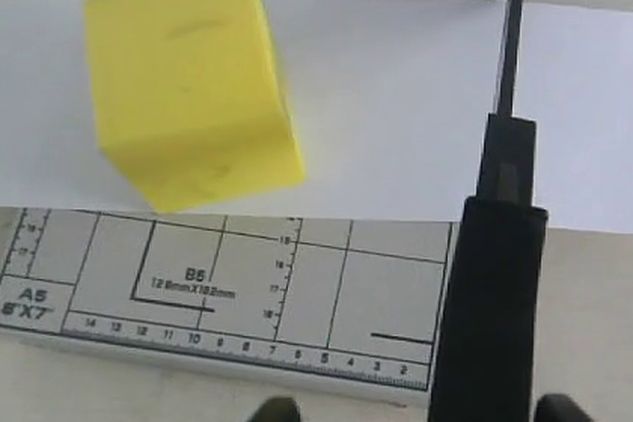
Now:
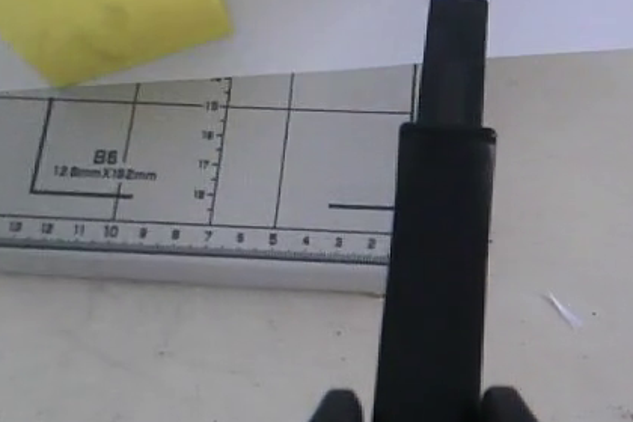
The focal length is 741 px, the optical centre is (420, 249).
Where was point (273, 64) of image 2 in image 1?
[337, 210]
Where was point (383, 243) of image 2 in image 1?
[413, 370]
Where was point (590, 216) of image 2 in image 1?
[584, 354]
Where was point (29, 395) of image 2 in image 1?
out of view
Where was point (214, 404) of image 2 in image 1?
out of view
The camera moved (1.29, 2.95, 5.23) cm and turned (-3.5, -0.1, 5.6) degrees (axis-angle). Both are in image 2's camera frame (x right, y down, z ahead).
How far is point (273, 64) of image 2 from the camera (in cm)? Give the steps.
Same point in image 1: (337, 210)
Lens distortion: small
Corrected for the turn = (337, 210) rotated by (3.5, 0.1, -5.6) degrees = (332, 173)
Disparity in y = 173 - 64 = 109 px
Pixels from centre = 173 - 249 = -76 px
Depth = (focal length * move down - pixels from centre * move ahead) / disparity = (741 * 2.95 - (-76) * 5.23) / 109 = (2185.95 - (-397.48)) / 109 = 2583.43 / 109 = 23.7 cm
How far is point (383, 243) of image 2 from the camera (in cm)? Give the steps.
Same point in image 1: (413, 370)
Lens distortion: small
Corrected for the turn = (413, 370) rotated by (3.5, 0.1, -5.6) degrees = (424, 324)
Disparity in y = 324 - 243 = 81 px
Pixels from centre = 324 - 249 = 75 px
Depth = (focal length * move down - pixels from centre * move ahead) / disparity = (741 * 2.95 - 75 * 5.23) / 81 = (2185.95 - 392.25) / 81 = 1793.7 / 81 = 22.1 cm
